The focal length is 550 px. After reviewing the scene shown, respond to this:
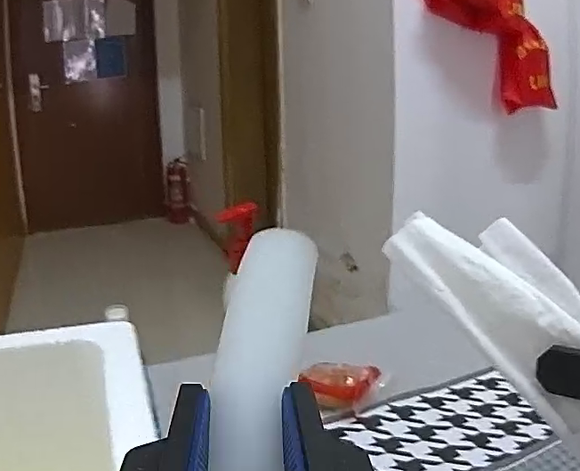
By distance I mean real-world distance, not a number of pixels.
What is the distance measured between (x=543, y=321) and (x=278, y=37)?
2.102 meters

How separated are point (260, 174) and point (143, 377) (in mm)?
2755

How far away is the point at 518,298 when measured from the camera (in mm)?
204

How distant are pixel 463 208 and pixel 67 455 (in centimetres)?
151.9

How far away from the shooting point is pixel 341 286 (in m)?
1.908

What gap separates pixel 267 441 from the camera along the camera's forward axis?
0.379 ft

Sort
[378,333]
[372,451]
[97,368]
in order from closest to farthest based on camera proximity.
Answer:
[97,368]
[372,451]
[378,333]

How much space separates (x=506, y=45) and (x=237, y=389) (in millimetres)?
1663

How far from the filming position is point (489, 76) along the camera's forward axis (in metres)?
1.562

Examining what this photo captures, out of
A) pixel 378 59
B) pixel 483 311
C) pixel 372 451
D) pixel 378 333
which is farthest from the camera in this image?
pixel 378 59

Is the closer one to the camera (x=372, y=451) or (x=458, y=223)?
(x=372, y=451)

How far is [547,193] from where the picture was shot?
5.862ft

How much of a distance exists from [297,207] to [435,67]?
2.886ft

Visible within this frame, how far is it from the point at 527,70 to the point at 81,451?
160.8 centimetres

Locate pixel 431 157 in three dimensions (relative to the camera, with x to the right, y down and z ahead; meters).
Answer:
(0.414, -0.228, 1.549)

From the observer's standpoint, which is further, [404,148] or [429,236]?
[404,148]

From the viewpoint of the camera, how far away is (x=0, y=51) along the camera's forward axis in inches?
117.71

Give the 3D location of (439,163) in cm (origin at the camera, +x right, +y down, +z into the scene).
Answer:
(44.0, -21.2, 156.6)

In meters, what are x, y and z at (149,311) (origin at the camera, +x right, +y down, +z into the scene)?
(-0.641, 0.347, 2.444)

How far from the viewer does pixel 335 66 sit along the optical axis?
1739 mm

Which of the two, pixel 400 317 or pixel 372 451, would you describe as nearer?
pixel 372 451

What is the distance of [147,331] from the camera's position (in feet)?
7.387

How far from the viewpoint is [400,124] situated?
1.485 m
